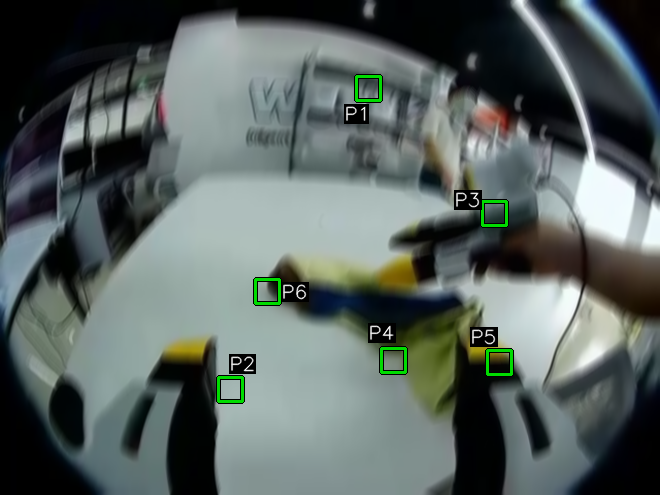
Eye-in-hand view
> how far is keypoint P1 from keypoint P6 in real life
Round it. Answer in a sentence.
They're about 121 inches apart.
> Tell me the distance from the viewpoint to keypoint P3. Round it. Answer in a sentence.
The depth is 6 inches.
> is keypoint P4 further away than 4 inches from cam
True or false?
true
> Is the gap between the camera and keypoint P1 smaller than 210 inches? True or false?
true
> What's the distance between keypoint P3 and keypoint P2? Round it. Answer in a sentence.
That's roughly 12 inches.
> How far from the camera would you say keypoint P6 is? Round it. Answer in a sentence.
Keypoint P6 sits about 12 inches away.
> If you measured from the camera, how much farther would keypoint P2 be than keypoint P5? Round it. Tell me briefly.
4 inches farther.
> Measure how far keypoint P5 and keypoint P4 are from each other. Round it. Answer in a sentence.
That's roughly 7 inches.
